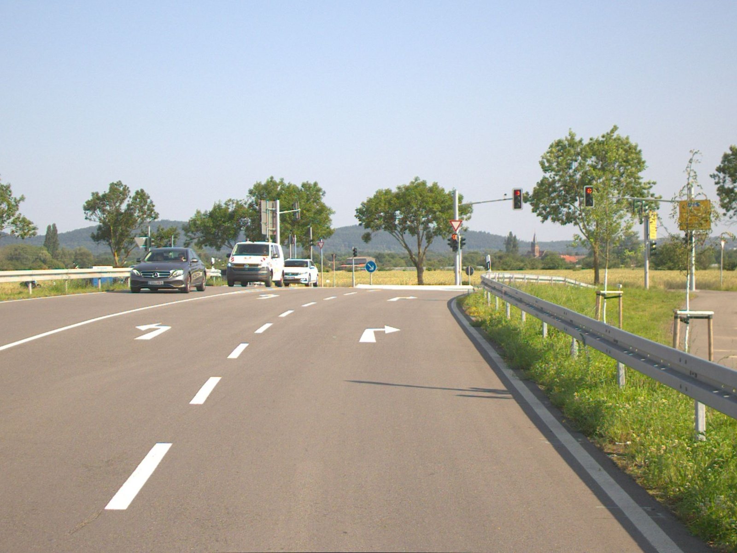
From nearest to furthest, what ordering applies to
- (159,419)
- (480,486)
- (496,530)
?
1. (496,530)
2. (480,486)
3. (159,419)

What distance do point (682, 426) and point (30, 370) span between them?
29.6 ft

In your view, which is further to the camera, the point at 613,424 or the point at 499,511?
the point at 613,424

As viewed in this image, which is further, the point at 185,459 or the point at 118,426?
the point at 118,426

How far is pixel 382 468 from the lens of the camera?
35.6 feet

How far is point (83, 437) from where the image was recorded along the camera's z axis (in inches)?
485

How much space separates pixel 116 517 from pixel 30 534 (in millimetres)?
692

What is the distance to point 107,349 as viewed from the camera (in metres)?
22.1

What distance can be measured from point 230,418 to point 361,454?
2.59 meters

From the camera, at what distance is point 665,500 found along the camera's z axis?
975 centimetres

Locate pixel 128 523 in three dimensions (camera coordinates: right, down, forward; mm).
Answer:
(-1319, 1350, 8665)

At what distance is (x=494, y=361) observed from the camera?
68.9ft

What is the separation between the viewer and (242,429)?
13.1 meters

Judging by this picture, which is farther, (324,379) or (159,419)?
(324,379)

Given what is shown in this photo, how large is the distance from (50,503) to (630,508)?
342 cm

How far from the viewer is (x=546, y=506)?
958 cm

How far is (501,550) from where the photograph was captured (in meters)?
8.15

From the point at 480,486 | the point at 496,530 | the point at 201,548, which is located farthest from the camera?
the point at 480,486

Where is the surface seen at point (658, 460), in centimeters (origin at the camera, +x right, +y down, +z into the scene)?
(201, 127, 1102)

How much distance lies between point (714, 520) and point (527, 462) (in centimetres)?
308

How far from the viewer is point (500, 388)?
56.3ft

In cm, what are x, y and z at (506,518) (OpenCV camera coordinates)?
(79, 137, 904)

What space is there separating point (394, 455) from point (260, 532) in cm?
313
